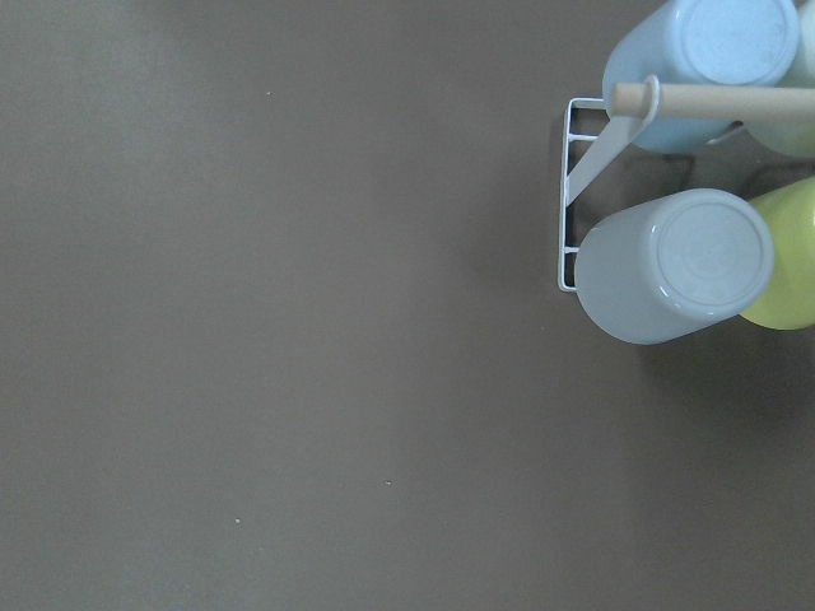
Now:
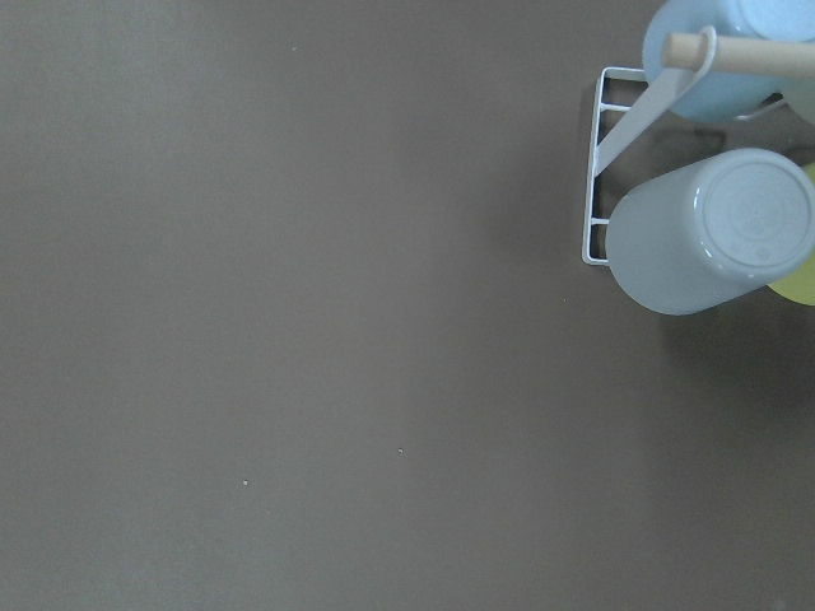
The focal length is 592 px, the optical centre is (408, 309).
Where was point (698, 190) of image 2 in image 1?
[653, 230]
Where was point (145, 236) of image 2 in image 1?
[130, 282]
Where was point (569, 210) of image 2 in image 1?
[544, 239]
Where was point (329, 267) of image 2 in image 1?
[310, 306]
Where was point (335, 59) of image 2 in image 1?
[308, 101]
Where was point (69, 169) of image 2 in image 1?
[54, 220]
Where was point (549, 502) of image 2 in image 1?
[536, 529]
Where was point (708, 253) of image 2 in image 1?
[664, 293]
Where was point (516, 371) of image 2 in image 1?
[498, 400]
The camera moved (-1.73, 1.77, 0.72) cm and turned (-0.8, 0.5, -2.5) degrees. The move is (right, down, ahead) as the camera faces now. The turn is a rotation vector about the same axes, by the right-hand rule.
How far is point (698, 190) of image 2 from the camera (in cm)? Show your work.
In image 1: (653, 230)
Lens distortion: small
Corrected for the turn = (653, 230) rotated by (0.8, -0.5, 2.5) degrees = (651, 233)
Shift in x = 651 - 698 = -47 px
Pixels from centre = 651 - 408 = 243 px
Depth = (focal length · move right - pixels from centre · move ahead) / shift = (592 · (-1.73) - 243 · 0.72) / (-47) = (-1024.16 - 174.96) / (-47) = -1199.12 / (-47) = 25.5 cm
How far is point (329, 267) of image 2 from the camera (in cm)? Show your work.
In image 1: (310, 306)
Lens distortion: small
Corrected for the turn = (310, 306) rotated by (0.8, -0.5, 2.5) degrees = (305, 293)
Shift in y = 293 - 267 = 26 px
Pixels from centre = 293 - 309 = -16 px
Depth = (focal length · move down - pixels from centre · move ahead) / shift = (592 · 1.77 - (-16) · 0.72) / 26 = (1047.84 - (-11.52)) / 26 = 1059.36 / 26 = 40.7 cm
